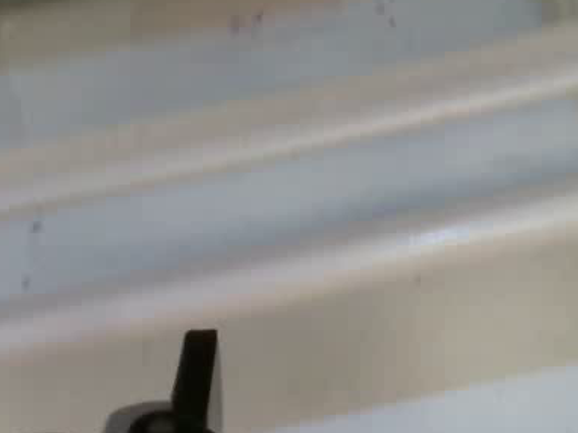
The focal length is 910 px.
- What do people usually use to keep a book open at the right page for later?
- A bookmark.
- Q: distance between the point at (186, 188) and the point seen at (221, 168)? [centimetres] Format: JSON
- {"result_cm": 16.8}
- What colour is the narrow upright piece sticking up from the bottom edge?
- Black.
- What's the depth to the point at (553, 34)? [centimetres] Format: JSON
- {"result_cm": 27.7}
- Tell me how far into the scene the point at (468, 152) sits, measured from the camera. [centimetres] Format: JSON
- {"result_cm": 41.7}
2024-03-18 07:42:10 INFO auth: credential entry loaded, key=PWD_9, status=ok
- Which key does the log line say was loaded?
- PWD_9
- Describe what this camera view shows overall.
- The view is a blurry close-up of a pale surface with long raised bands running diagonally across it. A few small dark specks are scattered over the surface. A dark part, probably of the gripper, reaches in from the bottom edge.
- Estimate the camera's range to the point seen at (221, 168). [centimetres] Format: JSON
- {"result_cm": 25.3}
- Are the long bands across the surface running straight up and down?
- No, they slant gently across the view.
